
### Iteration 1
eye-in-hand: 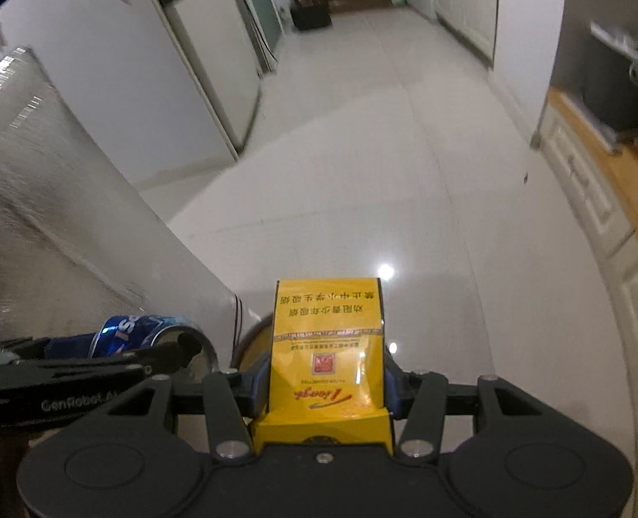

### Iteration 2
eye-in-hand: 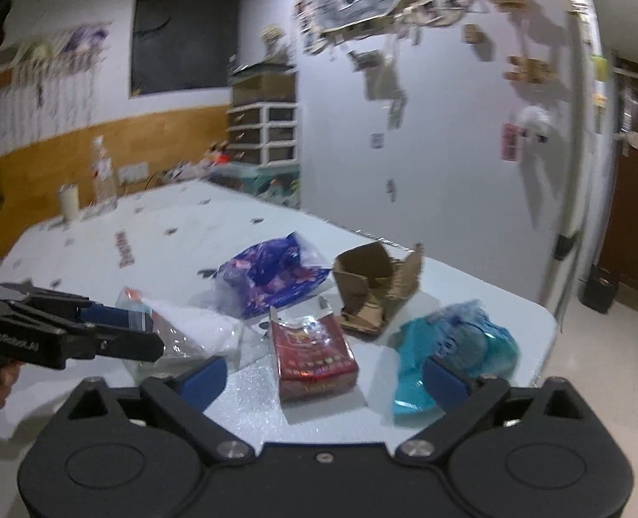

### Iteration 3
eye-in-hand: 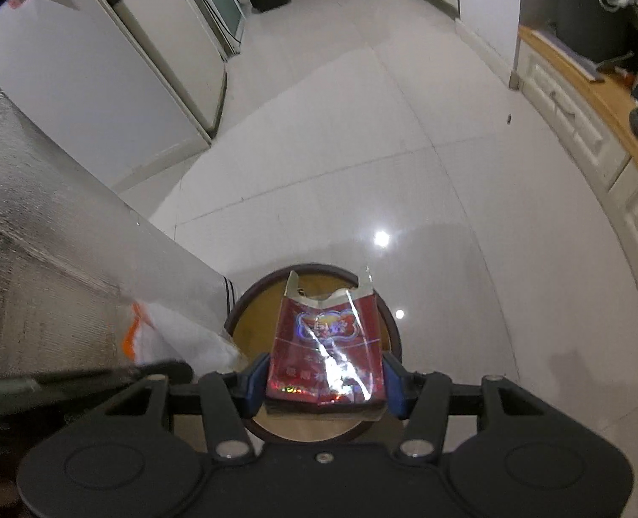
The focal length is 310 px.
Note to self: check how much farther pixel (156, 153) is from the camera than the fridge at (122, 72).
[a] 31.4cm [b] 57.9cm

[a] 31.4cm

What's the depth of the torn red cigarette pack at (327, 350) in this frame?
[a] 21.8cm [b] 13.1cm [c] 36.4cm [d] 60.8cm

[b] 13.1cm

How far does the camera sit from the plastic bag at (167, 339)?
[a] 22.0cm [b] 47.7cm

[a] 22.0cm

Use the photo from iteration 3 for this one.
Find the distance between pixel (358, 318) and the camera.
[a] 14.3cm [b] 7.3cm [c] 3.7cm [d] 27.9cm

[a] 14.3cm

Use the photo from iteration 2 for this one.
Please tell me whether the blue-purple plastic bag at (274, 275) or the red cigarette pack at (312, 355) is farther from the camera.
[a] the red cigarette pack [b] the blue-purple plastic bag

[b] the blue-purple plastic bag

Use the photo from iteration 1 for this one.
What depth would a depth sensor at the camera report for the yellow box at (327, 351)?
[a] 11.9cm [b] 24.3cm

[a] 11.9cm

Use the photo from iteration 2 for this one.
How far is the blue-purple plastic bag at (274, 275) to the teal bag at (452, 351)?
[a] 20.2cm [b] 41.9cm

[a] 20.2cm

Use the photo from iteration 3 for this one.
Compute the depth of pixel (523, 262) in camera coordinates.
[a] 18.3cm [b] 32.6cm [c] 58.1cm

[c] 58.1cm

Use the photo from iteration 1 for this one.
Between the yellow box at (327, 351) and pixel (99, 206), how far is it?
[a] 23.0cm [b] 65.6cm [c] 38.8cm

[c] 38.8cm

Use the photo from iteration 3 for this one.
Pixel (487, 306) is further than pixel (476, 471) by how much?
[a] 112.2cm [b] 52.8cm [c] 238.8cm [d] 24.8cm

[b] 52.8cm

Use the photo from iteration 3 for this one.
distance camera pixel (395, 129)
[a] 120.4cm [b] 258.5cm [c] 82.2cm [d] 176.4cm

[c] 82.2cm

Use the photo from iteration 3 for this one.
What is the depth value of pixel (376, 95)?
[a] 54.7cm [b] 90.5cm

[b] 90.5cm

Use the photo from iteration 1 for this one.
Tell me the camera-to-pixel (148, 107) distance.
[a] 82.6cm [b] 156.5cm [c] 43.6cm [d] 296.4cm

[a] 82.6cm

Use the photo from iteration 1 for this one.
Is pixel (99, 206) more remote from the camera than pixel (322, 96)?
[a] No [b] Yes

[a] No

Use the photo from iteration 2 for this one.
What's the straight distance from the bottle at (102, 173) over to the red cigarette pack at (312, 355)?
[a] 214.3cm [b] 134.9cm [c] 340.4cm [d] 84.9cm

[d] 84.9cm

